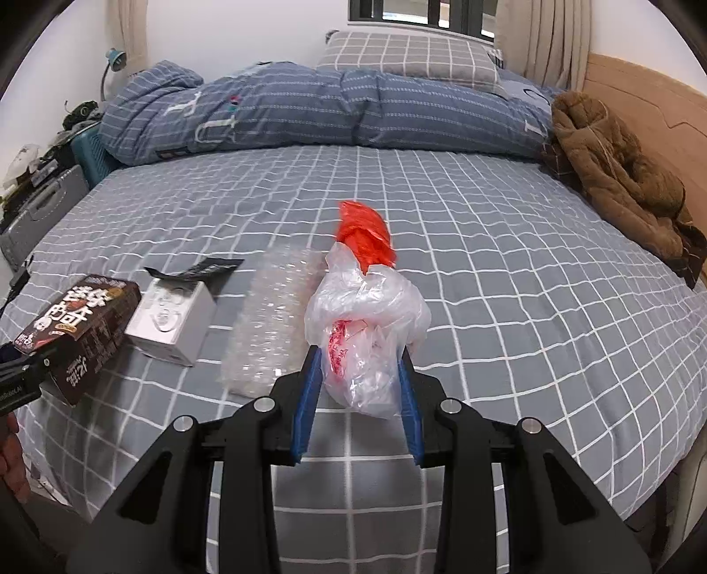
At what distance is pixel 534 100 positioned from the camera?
2.049 ft

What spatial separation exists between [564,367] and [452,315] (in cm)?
13.2

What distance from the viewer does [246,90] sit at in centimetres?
55.8

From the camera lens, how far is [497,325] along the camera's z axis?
243mm

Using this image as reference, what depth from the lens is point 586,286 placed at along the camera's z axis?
0.277m

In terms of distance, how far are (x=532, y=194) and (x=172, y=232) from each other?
72.2 centimetres

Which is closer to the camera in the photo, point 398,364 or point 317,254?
point 398,364

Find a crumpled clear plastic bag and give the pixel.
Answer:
[367,318]

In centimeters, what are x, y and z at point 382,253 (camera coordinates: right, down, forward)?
(1.9, -3.0, 22.9)

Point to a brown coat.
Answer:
(619, 177)

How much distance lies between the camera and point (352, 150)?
0.648m

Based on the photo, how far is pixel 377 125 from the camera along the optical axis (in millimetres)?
616

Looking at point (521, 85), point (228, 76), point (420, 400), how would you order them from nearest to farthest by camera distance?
point (420, 400)
point (228, 76)
point (521, 85)

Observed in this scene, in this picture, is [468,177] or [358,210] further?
[468,177]

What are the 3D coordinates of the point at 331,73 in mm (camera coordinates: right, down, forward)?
(-77, -583, 569)

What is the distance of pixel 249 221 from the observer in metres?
0.366

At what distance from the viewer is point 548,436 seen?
0.175 feet

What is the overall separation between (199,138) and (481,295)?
2.781 ft

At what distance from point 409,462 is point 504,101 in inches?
35.51
